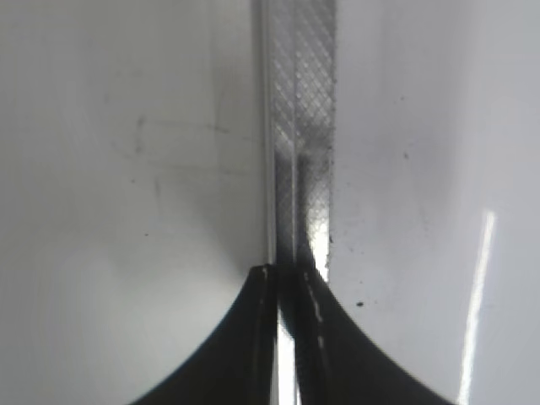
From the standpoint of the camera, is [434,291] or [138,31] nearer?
[138,31]

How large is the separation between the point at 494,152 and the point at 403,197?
0.095 ft

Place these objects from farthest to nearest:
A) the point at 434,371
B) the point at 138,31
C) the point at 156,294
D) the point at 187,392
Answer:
the point at 434,371 > the point at 156,294 > the point at 138,31 > the point at 187,392

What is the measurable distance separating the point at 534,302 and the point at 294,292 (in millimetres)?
92

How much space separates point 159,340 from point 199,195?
49mm

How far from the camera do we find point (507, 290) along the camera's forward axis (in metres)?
0.138

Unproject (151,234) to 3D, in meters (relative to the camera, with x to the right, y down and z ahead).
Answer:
(-0.034, 0.013, 0.118)

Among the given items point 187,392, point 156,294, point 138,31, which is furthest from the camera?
point 156,294

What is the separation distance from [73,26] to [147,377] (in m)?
0.105

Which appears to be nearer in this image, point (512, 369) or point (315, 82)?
point (315, 82)

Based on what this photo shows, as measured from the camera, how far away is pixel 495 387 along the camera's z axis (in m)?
0.152

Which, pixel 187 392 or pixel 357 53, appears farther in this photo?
pixel 357 53

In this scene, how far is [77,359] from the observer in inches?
5.03

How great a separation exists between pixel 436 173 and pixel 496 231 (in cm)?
3.0

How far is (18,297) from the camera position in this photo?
0.119 meters

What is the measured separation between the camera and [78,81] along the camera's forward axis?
10.3 centimetres

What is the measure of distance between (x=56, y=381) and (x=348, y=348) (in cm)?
10.1

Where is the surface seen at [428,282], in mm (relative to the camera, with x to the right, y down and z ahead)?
(51, 30, 133)

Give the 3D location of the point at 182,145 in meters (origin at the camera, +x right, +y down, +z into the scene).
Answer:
(-0.023, -0.012, 0.111)

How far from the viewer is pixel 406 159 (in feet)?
0.389

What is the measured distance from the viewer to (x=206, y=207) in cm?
11.8

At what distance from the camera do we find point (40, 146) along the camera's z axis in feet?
0.350

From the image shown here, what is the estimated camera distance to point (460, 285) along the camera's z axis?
0.135m
